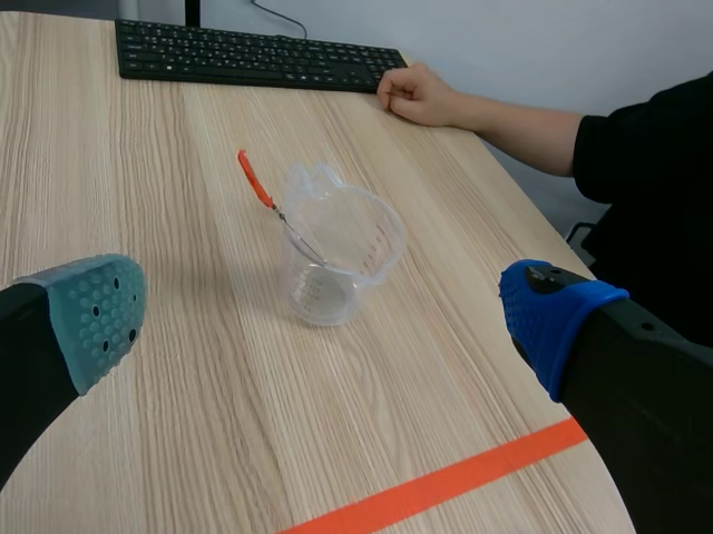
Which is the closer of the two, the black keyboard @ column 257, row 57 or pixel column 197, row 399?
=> Pixel column 197, row 399.
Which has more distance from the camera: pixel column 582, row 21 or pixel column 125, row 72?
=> Pixel column 582, row 21.
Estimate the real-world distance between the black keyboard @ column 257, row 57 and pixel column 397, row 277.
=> 0.384 meters.
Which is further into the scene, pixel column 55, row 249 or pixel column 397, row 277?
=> Pixel column 397, row 277.
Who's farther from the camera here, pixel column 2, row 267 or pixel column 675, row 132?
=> Pixel column 675, row 132.
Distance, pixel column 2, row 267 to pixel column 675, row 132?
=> 0.709 meters.
